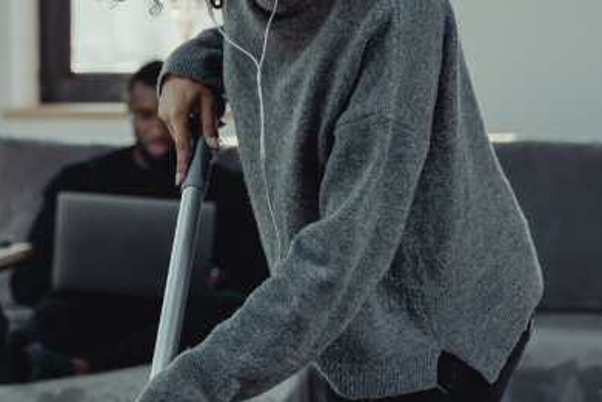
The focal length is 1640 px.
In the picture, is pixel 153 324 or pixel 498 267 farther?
pixel 153 324

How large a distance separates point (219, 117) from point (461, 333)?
415 mm

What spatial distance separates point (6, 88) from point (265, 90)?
9.47 ft

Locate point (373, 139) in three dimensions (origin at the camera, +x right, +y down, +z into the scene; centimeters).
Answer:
(6, -5, 137)

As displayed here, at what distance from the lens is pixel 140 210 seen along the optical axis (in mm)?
3197

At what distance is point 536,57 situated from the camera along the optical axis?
4202 millimetres

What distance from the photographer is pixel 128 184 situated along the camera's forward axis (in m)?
3.55

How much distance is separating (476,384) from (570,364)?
1710 mm

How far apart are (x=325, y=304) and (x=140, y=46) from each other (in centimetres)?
327

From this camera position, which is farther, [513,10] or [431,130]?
[513,10]

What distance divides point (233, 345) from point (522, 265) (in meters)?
0.37

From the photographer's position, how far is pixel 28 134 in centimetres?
422

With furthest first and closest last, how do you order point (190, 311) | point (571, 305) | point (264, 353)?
point (571, 305) > point (190, 311) > point (264, 353)

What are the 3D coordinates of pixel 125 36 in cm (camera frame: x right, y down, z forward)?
(-49, -46, 454)

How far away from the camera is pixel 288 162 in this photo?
1.51m

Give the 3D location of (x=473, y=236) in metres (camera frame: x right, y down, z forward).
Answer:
(0.16, 0.03, 1.50)

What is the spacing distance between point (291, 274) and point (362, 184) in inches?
3.8

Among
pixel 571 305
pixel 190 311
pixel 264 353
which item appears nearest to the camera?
pixel 264 353

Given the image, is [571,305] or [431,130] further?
[571,305]

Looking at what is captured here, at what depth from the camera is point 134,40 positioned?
454 cm

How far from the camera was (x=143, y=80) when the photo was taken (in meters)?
3.47

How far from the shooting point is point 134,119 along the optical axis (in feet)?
11.6

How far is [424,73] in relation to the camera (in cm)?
140
